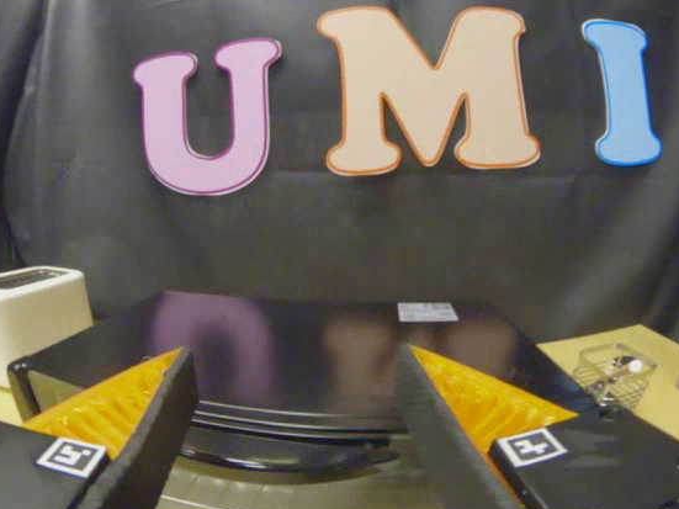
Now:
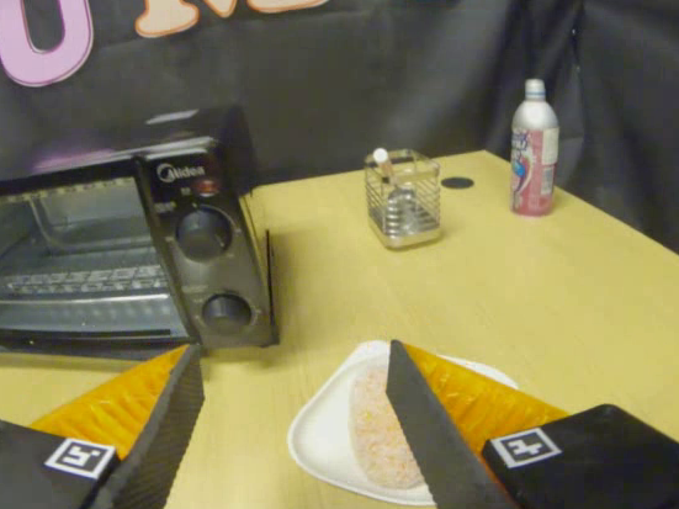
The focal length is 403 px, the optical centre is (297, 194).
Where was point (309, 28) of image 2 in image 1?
[510, 191]
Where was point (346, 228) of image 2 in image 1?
hidden
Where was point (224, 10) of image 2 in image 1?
[429, 158]
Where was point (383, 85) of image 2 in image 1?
[572, 259]
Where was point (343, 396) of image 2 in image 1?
out of view
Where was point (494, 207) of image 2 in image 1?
[664, 397]
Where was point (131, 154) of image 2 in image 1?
hidden
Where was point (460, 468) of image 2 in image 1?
on the gripper
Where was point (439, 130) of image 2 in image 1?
[610, 307]
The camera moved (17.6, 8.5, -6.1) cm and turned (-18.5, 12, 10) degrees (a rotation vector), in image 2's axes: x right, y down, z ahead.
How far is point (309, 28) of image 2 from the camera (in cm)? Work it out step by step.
In image 1: (510, 191)
Lens distortion: too large to triangulate
Depth by eye ≈ 64.8 cm
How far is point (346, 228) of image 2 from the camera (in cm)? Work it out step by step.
In image 1: hidden, so can't triangulate
Depth by eye ≈ 50.5 cm
